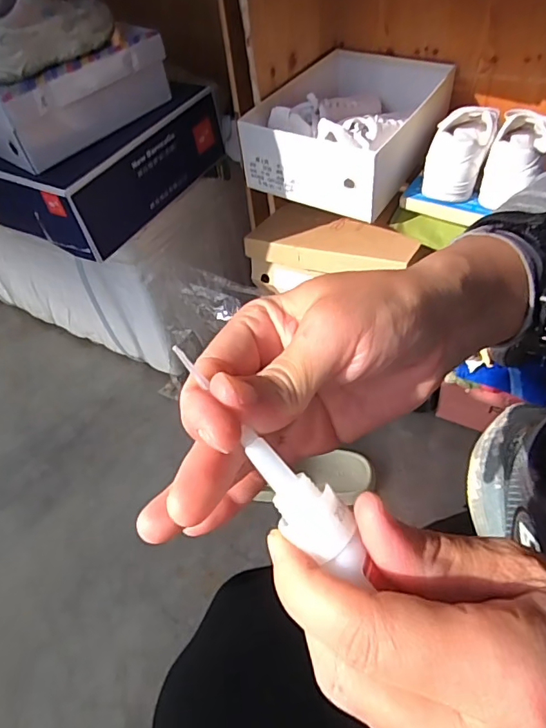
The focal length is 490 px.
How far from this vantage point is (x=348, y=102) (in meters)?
0.70

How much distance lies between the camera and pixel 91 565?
77.7 cm

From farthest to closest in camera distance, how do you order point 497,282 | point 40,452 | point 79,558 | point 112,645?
point 40,452
point 79,558
point 112,645
point 497,282

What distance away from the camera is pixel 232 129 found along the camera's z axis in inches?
31.27

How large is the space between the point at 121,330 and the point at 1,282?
0.35m

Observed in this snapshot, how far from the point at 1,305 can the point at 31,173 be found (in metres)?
0.65

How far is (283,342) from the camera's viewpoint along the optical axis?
195 mm

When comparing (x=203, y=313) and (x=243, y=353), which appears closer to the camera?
(x=243, y=353)

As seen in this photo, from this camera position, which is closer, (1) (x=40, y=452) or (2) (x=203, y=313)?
(2) (x=203, y=313)

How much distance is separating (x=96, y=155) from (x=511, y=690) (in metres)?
0.68

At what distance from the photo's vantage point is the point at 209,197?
83.9cm

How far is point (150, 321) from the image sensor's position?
0.87 metres

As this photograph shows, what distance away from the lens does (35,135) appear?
2.006ft

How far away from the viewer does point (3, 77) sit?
0.56 metres

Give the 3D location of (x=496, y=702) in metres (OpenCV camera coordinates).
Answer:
(0.055, 0.082, 0.127)

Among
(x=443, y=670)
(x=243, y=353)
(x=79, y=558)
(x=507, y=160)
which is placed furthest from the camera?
(x=79, y=558)

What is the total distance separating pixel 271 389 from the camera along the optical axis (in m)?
0.17

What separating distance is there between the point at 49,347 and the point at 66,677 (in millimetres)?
637

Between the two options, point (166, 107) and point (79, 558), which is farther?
point (79, 558)

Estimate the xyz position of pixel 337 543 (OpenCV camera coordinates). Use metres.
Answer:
(0.020, 0.055, 0.159)

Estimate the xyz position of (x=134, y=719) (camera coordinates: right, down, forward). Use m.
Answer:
(-0.163, 0.419, 0.647)

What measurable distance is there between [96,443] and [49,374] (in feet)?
0.76

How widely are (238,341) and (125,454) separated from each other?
765mm
